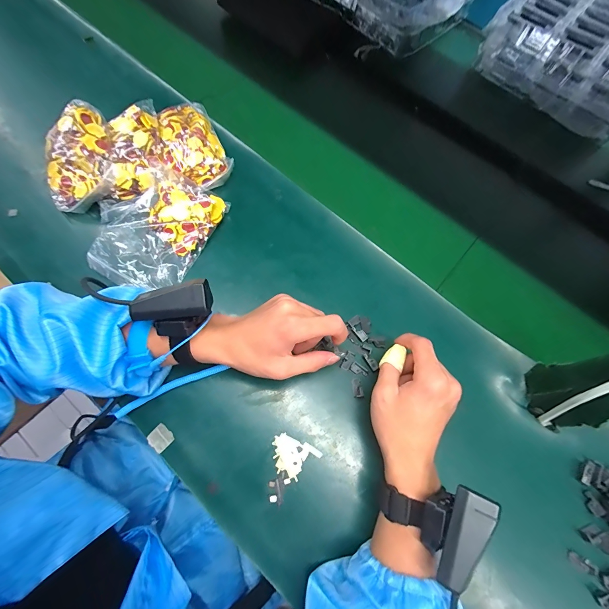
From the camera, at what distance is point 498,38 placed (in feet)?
1.882

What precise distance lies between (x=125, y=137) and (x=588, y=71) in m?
0.763

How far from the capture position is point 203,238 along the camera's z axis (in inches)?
15.64

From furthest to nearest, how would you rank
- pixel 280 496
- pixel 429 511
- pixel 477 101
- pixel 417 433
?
1. pixel 477 101
2. pixel 280 496
3. pixel 417 433
4. pixel 429 511

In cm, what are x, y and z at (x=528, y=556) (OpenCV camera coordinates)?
(22.7, 25.6, 30.9)

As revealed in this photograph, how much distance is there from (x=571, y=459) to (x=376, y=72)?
770 millimetres

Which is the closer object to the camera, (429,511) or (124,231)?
(429,511)

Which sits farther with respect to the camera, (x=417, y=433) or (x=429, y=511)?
(x=417, y=433)

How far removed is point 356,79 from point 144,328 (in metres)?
0.706

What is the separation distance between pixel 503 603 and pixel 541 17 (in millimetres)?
902

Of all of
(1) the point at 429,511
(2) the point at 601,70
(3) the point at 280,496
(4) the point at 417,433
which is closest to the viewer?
(1) the point at 429,511

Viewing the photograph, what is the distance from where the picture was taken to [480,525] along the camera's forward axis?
0.756 feet

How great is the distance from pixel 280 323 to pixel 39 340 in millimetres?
229

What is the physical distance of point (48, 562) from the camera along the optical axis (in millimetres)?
227

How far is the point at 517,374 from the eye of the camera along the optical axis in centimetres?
36.0

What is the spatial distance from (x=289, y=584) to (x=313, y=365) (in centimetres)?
19.9

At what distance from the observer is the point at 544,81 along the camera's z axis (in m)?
0.560

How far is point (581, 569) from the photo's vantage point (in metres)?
0.299

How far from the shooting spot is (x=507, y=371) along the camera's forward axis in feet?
1.191

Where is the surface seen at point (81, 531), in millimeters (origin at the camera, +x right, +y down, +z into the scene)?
(-181, 184, 247)

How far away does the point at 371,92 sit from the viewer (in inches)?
28.15

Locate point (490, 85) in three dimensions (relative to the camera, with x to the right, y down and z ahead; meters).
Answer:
(0.391, -0.461, 0.641)

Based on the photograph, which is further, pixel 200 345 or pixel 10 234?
pixel 10 234
